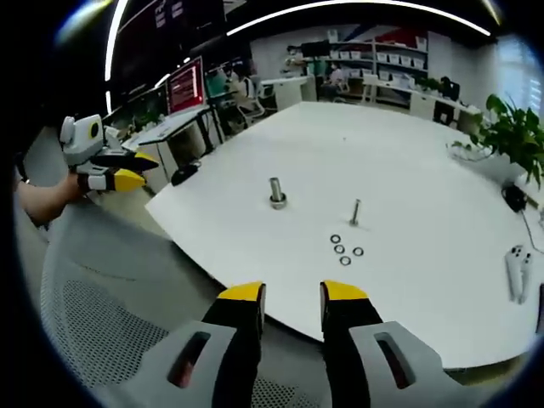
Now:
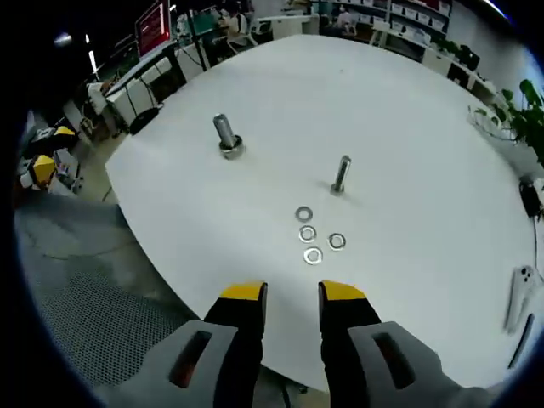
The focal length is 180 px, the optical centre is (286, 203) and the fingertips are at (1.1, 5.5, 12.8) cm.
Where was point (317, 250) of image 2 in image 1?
[347, 258]
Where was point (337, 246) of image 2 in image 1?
[359, 254]
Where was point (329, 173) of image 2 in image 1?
[348, 213]
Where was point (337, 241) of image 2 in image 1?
[358, 252]
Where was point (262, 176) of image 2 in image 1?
[303, 219]
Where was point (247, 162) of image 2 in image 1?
[291, 211]
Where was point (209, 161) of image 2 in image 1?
[261, 211]
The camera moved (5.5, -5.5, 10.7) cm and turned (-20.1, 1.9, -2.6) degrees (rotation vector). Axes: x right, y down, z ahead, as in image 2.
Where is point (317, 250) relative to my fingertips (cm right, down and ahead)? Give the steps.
Same point in image 1: (347, 258)
Lens distortion: too large to triangulate
Depth ≈ 18.4 cm
Right of the camera ≈ 3.3 cm
Down from the camera ≈ 5.0 cm
From the fingertips = (right, down, depth) − fingertips = (3.3, 5.0, 18.4) − (1.1, 5.5, 12.8) = (2.2, -0.5, 5.6) cm
Between the fingers? no
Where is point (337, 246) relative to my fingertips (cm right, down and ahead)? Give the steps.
Same point in image 1: (359, 254)
Lens distortion: too large to triangulate
Depth ≈ 18.3 cm
Right of the camera ≈ 5.4 cm
Down from the camera ≈ 4.6 cm
From the fingertips = (right, down, depth) − fingertips = (5.4, 4.6, 18.3) − (1.1, 5.5, 12.8) = (4.3, -0.9, 5.5) cm
Between the fingers? no
